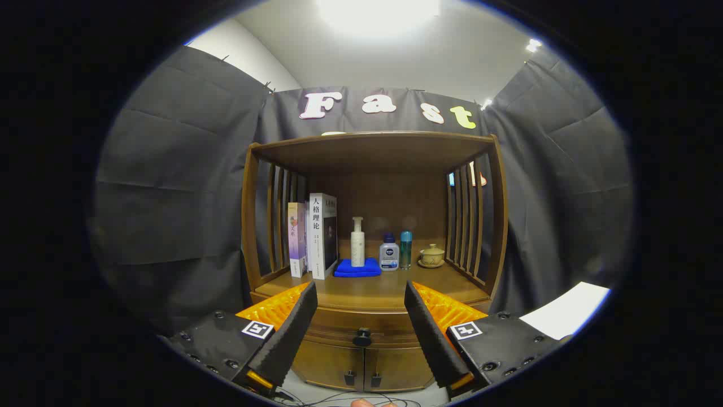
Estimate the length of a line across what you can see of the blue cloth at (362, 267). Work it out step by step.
Physical size: about 12.4 cm
Edges: (336, 269), (378, 266)
Size in the image = sqrt((378 - 336)^2 + (269 - 266)^2) = 42 px
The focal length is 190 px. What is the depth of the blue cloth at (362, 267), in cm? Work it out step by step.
Depth = focal length * physical size / size in the image = 190 * 12.4 / 42 = 56.1 cm
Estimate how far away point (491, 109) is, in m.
1.156
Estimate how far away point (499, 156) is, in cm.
30.7
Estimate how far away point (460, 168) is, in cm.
52.4
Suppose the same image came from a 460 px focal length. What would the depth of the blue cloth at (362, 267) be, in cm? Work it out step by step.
Depth = focal length * physical size / size in the image = 460 * 12.4 / 42 = 135.8 cm
